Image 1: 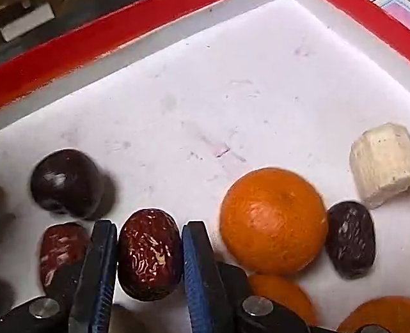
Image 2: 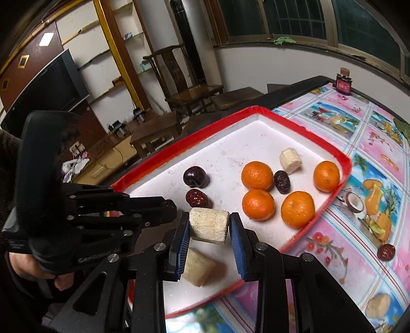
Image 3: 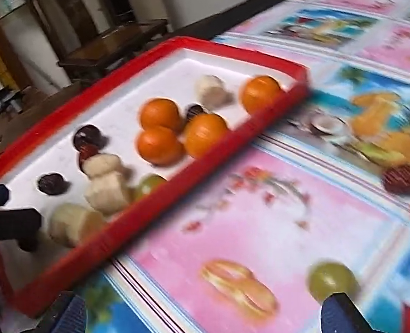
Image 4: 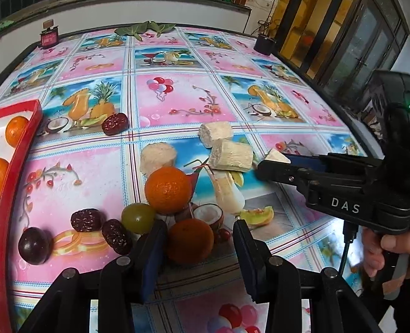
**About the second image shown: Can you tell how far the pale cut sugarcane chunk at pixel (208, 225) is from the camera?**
~10.6 centimeters

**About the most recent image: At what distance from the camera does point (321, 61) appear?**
~124.2 centimeters

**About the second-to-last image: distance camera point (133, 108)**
~36.5 centimeters

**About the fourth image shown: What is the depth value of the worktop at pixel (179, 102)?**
~23.9 centimeters

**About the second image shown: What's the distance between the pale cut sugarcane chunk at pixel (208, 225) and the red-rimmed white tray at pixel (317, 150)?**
~19.1 centimeters

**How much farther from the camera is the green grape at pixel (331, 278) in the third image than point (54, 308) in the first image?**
7.7 centimeters

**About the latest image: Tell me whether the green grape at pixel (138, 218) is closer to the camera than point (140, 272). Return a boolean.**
False

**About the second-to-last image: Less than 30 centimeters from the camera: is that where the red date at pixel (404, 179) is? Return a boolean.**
True

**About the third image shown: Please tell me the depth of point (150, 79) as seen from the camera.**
~40.6 centimeters

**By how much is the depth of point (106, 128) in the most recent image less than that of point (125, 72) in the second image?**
109.8 centimeters

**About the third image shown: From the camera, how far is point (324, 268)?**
~16.0 centimeters

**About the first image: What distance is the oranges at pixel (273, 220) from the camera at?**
~11.7 centimeters

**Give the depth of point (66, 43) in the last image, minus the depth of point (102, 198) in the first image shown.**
18.6 centimeters

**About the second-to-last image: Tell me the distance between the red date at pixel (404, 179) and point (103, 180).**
~20.6 centimeters

